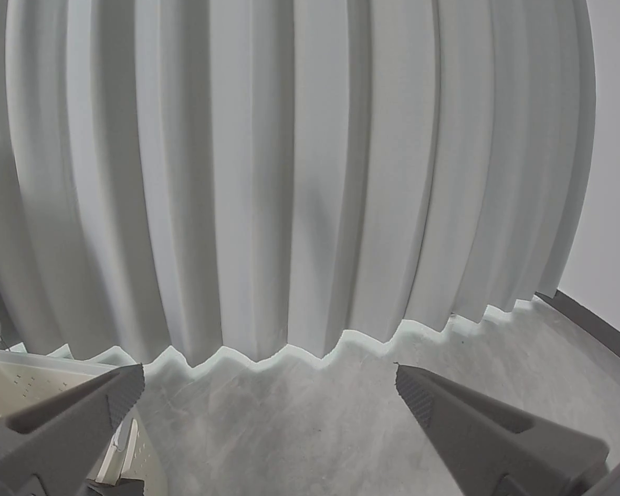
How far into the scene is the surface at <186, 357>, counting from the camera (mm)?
I'd estimate 761 mm.
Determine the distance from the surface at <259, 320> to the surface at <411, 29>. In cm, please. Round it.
Roughly 91 cm.
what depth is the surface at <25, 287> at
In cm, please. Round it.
57 cm.
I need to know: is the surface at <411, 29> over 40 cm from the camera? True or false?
true
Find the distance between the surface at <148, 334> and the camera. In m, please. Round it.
0.72 m, roughly.
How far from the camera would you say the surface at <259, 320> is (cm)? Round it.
The depth is 78 cm.
